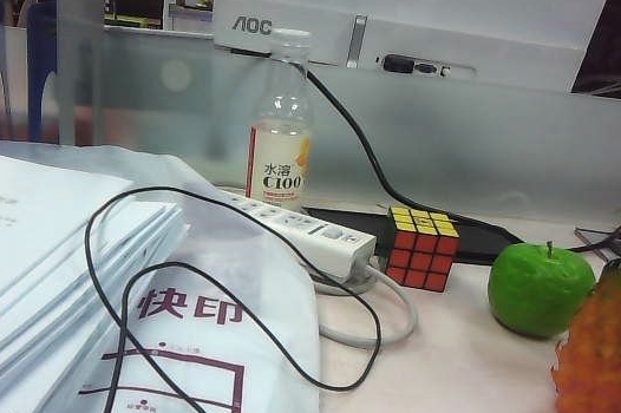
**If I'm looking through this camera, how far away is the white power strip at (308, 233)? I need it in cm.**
The depth is 48.7 centimeters.

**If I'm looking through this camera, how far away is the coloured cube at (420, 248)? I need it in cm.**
The depth is 48.9 centimeters.

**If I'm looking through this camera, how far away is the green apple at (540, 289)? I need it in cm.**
The depth is 42.6 centimeters.

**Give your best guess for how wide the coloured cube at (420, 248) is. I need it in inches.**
2.2 inches, roughly.

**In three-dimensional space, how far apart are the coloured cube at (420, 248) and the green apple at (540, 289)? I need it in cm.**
The distance is about 10.3 centimeters.

